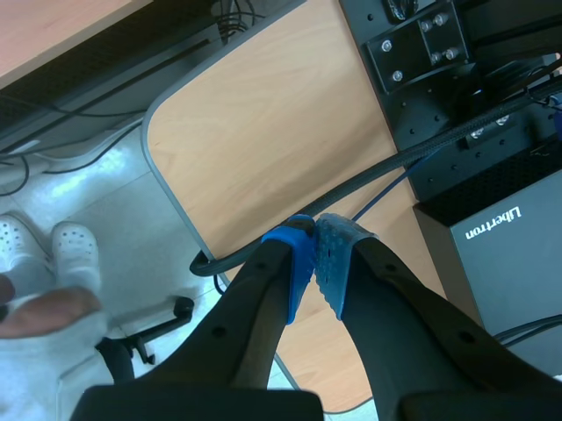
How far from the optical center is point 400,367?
0.08 m

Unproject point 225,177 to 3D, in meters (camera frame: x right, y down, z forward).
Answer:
(-0.063, -0.043, 0.370)

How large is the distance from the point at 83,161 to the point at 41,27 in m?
0.85

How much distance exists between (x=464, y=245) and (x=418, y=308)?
302mm

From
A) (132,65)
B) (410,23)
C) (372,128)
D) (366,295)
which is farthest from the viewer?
(132,65)

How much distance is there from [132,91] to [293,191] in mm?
400

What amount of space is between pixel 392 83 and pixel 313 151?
103mm

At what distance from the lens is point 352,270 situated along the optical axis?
10.3 centimetres

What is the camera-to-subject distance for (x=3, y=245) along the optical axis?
41.11 inches

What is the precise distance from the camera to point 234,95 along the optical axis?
0.35m

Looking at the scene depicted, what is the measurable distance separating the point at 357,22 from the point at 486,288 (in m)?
0.30

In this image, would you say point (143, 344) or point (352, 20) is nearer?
point (352, 20)

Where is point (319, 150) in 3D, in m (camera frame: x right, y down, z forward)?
(0.038, -0.072, 0.371)

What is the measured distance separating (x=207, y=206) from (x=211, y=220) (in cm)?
1.6

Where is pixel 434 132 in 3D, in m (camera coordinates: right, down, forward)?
(0.163, -0.092, 0.373)

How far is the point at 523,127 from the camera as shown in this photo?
15.06 inches

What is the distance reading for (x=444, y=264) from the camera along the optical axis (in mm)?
389

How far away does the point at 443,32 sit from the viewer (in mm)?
303

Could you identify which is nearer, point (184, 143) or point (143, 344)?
point (184, 143)

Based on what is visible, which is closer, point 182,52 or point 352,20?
point 352,20

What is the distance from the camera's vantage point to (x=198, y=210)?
0.38 meters

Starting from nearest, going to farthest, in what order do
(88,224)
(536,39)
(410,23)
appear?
(536,39) < (410,23) < (88,224)

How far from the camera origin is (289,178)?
37.7 centimetres
